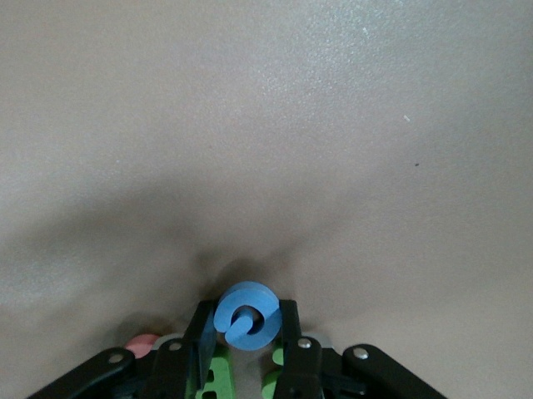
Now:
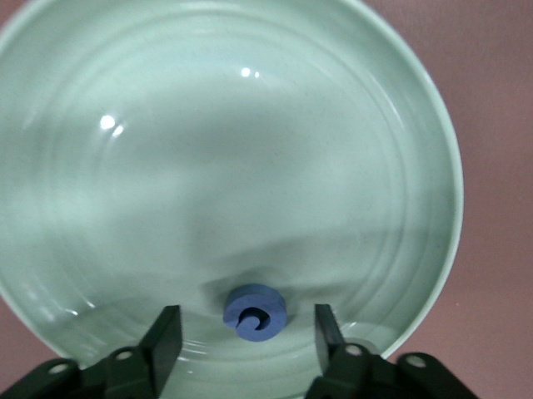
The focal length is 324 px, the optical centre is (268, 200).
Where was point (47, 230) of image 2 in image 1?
out of view
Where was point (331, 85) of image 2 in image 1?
out of view
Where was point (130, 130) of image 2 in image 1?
out of view
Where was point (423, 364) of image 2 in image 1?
on the gripper
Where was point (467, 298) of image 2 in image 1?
out of view
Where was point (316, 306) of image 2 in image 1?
on the gripper
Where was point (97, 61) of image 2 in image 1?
out of view
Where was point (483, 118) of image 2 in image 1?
out of view
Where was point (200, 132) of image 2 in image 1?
out of view
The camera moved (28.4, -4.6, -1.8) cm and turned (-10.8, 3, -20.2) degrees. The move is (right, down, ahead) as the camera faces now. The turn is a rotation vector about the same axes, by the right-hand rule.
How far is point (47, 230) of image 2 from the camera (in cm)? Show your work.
Same point in image 1: out of view, so can't triangulate
Depth by eye ≈ 15.0 cm
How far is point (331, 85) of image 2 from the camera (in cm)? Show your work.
Same point in image 1: out of view, so can't triangulate
Depth by eye ≈ 12.8 cm
